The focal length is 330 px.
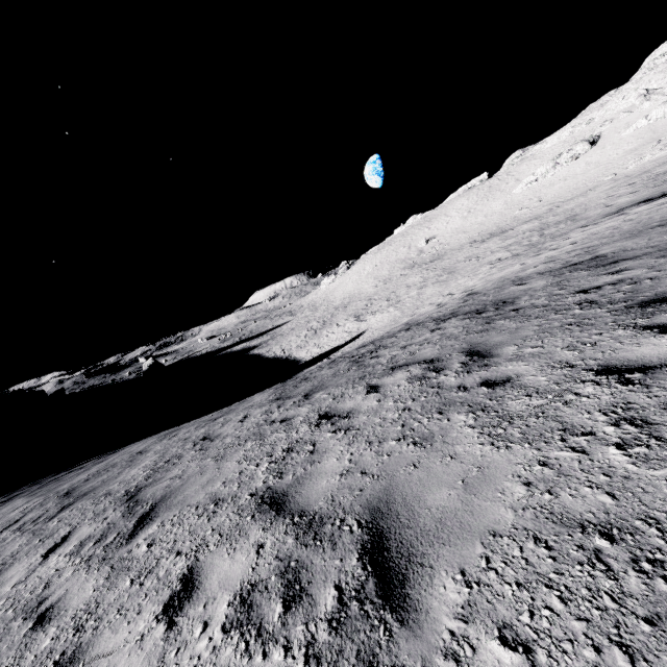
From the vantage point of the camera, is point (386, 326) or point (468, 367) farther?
point (386, 326)

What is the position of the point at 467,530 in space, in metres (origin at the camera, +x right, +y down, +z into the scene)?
(0.95, 1.41, 2.38)

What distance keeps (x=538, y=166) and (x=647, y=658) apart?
77.3m

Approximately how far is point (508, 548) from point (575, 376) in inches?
95.8

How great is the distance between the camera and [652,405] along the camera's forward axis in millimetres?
2807

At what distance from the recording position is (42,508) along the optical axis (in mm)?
8203

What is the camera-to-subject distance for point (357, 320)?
1833 inches

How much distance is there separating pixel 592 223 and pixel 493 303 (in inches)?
705

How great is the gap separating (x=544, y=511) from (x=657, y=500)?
62cm

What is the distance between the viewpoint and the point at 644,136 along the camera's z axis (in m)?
43.6

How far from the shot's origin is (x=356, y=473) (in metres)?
3.67

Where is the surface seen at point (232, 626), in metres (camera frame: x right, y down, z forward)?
(-0.73, 2.14, 2.43)

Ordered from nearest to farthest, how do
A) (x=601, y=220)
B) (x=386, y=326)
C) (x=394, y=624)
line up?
1. (x=394, y=624)
2. (x=601, y=220)
3. (x=386, y=326)

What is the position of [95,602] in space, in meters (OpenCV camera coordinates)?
(-2.46, 2.79, 3.45)

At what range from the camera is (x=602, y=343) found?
4184 millimetres

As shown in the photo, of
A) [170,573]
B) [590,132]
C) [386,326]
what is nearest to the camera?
[170,573]

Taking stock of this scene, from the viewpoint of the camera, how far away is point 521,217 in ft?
166

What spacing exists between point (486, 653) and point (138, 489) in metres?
6.74

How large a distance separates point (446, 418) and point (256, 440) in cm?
383

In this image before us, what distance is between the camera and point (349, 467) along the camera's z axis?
3857mm

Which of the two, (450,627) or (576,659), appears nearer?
(576,659)

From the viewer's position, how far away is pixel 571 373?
3.83 meters

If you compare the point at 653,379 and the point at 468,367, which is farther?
the point at 468,367
